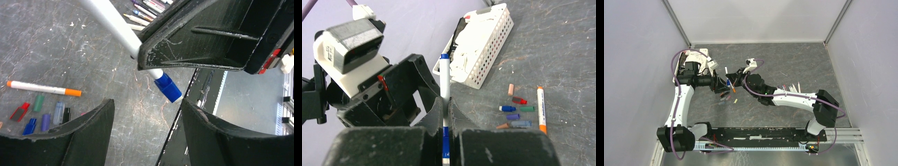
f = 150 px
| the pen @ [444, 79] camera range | 14.0 cm |
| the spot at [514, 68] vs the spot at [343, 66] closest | the spot at [343, 66] |
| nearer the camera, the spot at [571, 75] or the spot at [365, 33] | the spot at [365, 33] |
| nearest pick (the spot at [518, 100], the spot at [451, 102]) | the spot at [451, 102] |
